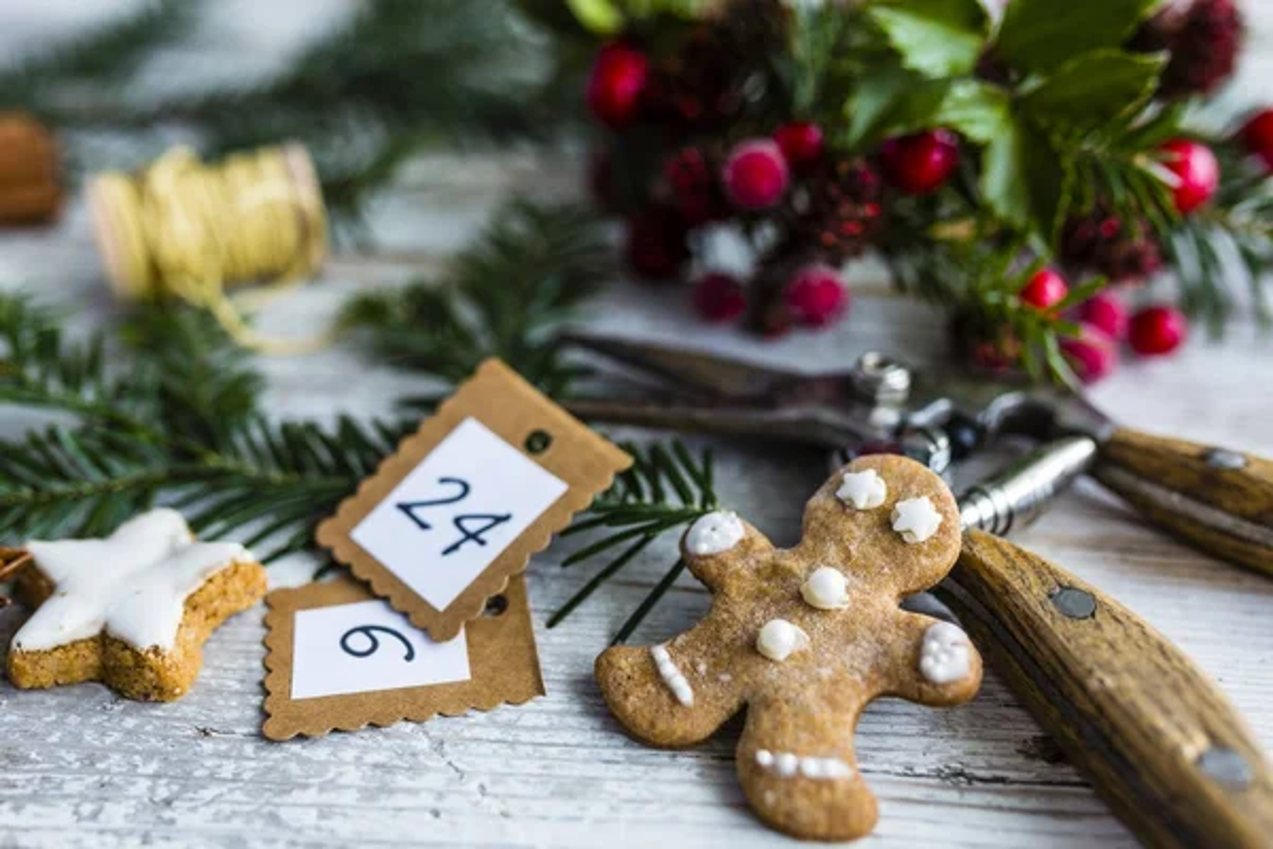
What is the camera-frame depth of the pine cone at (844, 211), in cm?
32.7
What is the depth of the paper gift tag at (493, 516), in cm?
29.2
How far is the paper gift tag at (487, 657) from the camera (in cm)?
27.4
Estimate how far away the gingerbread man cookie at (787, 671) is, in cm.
25.6
